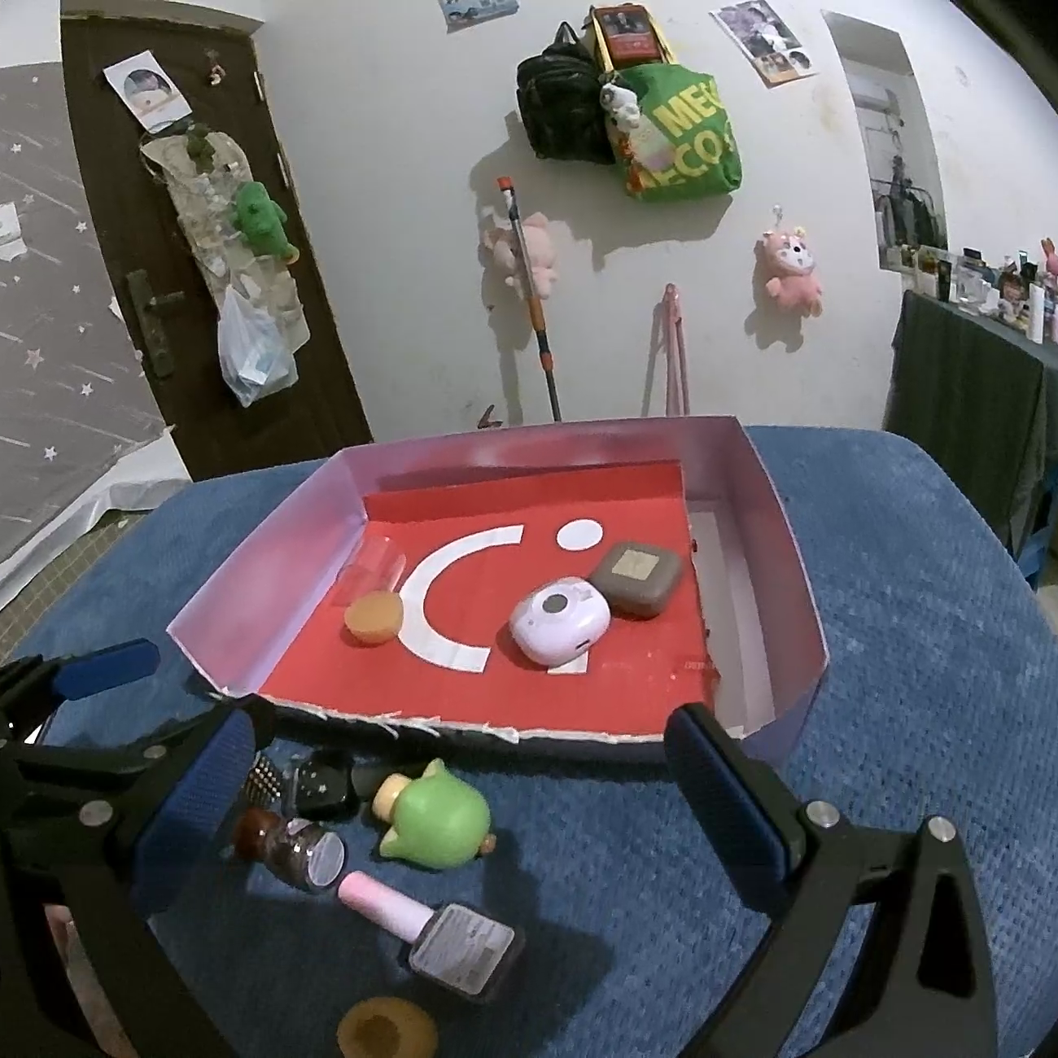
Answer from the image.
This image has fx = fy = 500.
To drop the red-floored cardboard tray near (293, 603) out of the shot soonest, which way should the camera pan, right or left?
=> right
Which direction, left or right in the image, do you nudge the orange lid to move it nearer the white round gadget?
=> right
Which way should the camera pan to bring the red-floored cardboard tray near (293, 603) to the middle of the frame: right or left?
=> left
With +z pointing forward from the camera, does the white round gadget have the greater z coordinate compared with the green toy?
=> yes
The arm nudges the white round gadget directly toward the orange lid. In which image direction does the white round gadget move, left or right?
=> left
